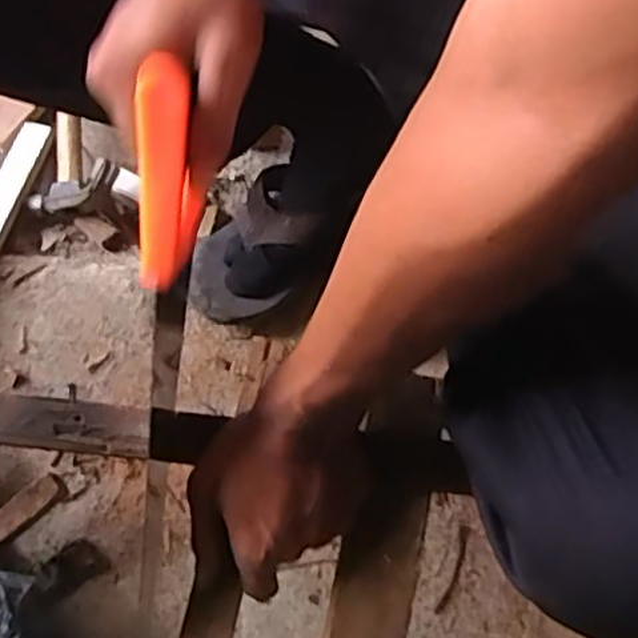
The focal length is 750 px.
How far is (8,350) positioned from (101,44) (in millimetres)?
380

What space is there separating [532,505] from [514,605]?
32.3cm

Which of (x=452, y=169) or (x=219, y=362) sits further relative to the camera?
(x=219, y=362)

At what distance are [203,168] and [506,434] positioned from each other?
185 millimetres

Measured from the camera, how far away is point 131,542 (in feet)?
2.002

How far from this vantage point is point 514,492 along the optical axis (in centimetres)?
34.5

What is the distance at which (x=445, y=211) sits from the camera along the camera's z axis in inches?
10.14

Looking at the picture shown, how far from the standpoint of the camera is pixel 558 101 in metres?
0.211

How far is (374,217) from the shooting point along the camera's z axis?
0.303 m

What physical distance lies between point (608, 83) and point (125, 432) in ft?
1.149

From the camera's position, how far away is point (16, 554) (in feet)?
1.967

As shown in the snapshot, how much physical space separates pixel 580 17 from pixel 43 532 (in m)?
0.568

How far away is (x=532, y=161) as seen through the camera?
22.6 cm

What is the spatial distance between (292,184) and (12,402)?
0.309 meters

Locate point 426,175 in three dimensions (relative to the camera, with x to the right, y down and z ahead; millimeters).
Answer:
(36, -50, 264)

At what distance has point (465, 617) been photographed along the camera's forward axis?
613mm

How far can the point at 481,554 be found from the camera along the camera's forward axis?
0.630m

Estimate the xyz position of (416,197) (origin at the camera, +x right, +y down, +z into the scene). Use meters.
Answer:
(0.033, -0.043, 0.271)

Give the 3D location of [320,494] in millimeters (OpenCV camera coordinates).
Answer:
(-1, 100, 431)
